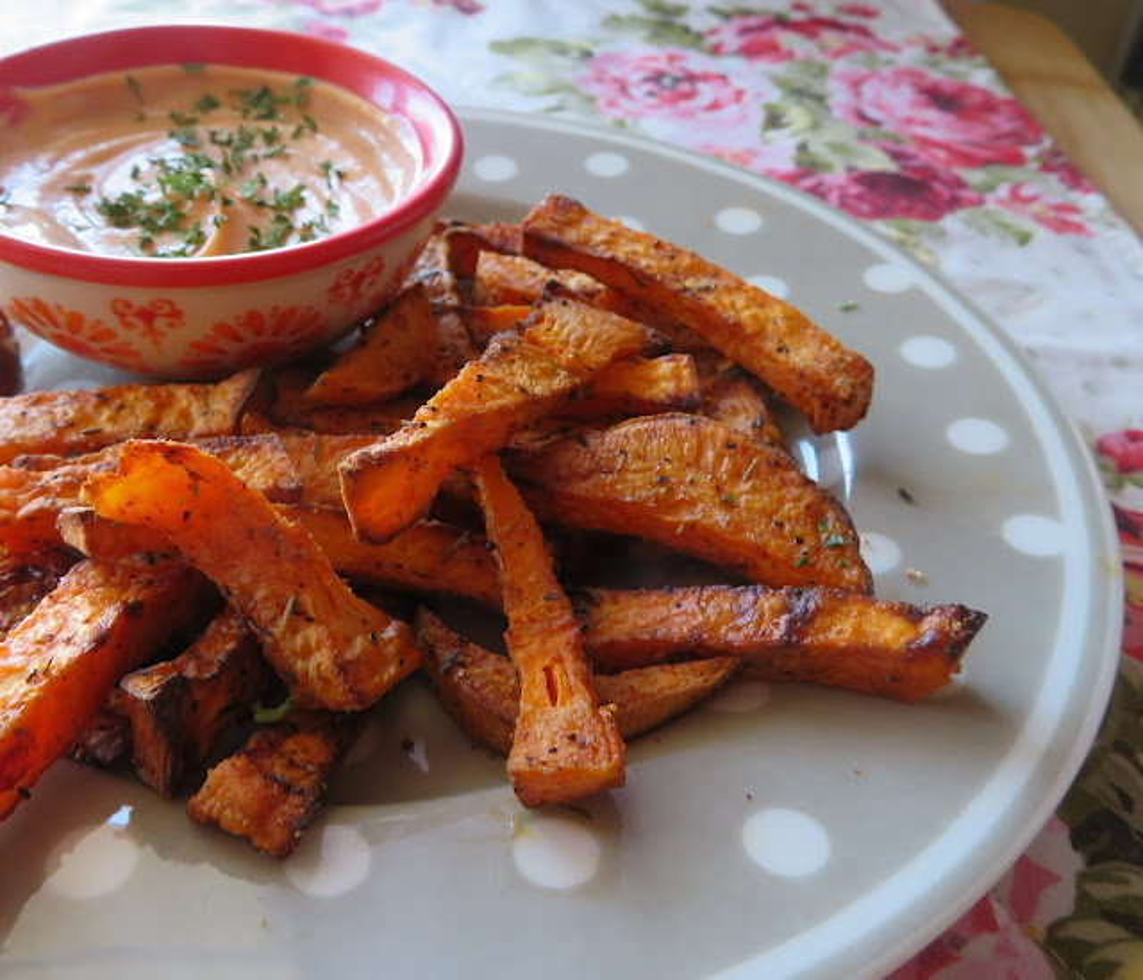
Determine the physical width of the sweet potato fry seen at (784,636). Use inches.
Approximately 0.6 in.
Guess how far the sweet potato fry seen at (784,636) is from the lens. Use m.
Close to 0.284 m.
